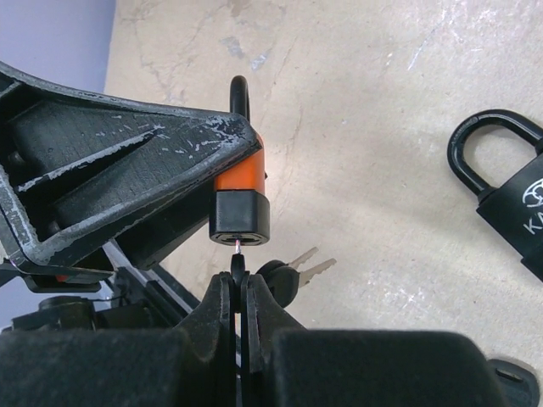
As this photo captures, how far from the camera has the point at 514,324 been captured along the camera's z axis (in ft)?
0.668

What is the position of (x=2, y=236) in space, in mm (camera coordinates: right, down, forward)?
(-81, 10, 104)

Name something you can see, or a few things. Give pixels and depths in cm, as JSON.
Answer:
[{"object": "orange padlock", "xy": [242, 173], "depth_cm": 13.3}, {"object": "black padlock", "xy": [536, 200], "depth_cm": 17.5}]

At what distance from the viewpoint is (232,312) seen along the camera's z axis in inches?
3.91

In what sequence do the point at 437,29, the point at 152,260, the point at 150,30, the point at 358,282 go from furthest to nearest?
1. the point at 150,30
2. the point at 358,282
3. the point at 437,29
4. the point at 152,260

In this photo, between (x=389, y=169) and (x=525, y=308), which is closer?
(x=525, y=308)

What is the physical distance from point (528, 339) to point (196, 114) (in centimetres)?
20.3

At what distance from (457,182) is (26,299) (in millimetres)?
687

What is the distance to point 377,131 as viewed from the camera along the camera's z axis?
25.5 cm

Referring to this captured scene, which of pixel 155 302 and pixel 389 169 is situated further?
pixel 155 302

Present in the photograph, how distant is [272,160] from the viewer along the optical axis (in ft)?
1.044

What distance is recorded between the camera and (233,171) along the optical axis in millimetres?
133

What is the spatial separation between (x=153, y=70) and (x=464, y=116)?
1.188 ft

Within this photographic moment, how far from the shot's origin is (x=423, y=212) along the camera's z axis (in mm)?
234

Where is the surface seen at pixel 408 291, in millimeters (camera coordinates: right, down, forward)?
(87, 56, 241)

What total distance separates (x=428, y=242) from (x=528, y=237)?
0.060m

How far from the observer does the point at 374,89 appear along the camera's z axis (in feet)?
0.837

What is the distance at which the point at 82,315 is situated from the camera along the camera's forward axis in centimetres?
36.1
